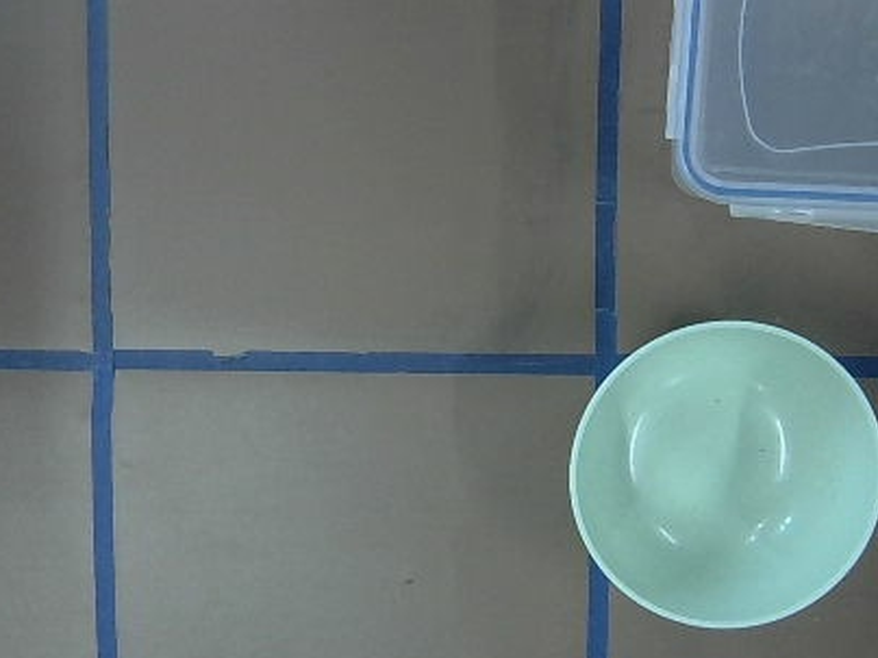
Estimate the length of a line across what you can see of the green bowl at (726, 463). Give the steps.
True span ≈ 13.3 cm
Edges: (616, 585), (837, 364)
Span in pixels = √((837 - 616)² + (585 - 364)²) = 313 px
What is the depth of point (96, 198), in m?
0.482
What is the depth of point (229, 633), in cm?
50.1
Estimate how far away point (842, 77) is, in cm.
39.9
